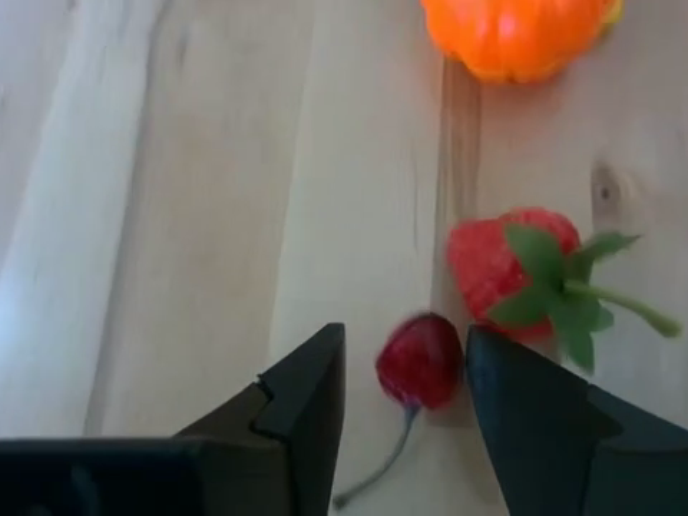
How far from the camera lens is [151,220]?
14.6 cm

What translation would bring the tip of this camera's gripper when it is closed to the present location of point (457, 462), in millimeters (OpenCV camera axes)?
(14, 32, 7)

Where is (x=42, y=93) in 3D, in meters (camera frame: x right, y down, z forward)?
(-0.105, -0.057, 0.165)

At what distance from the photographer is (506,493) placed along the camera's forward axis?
0.271ft

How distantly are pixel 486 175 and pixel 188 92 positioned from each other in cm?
10.1

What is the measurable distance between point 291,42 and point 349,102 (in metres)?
0.031

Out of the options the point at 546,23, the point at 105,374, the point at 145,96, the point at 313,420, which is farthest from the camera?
the point at 145,96

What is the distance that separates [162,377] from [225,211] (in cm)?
5.1

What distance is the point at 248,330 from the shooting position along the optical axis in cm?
13.3

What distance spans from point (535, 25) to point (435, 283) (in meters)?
0.070

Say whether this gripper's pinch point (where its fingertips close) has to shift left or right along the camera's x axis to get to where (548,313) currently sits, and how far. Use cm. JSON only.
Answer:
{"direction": "right", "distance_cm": 2.9}

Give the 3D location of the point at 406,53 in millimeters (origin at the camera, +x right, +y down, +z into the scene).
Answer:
(20, -66, 150)

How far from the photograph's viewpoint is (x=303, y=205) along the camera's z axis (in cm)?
14.1

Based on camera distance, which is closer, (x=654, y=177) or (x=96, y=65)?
(x=654, y=177)

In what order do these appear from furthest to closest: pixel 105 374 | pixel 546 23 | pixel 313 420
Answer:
pixel 105 374
pixel 546 23
pixel 313 420

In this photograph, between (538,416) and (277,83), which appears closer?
(538,416)

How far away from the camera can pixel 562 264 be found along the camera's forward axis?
99mm

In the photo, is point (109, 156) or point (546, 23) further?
point (109, 156)

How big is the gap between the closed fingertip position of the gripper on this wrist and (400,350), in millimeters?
3

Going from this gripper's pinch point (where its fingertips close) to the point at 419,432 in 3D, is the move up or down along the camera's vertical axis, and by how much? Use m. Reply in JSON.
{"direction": "down", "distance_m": 0.025}

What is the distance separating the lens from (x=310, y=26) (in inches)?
6.22

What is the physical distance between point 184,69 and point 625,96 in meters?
0.142

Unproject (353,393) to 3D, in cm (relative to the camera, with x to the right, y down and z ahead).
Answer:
(0.3, 3.6, 12.4)

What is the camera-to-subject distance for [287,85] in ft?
0.501

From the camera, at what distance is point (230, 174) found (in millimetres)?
147

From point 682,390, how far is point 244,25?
173 mm

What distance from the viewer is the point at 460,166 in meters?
0.137
